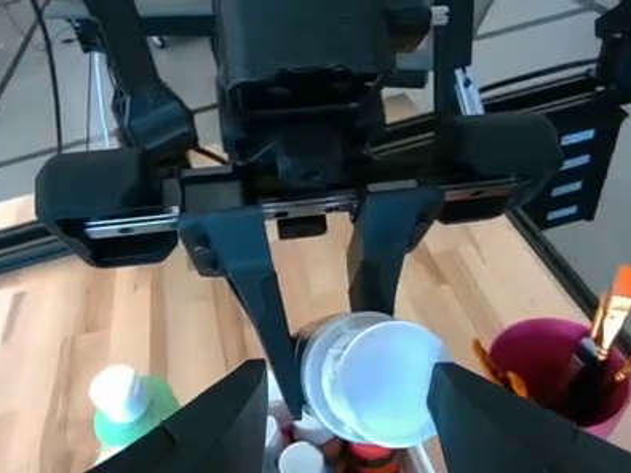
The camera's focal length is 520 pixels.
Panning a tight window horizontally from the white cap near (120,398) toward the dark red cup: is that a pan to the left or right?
right
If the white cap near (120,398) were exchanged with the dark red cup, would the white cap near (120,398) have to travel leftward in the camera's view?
no
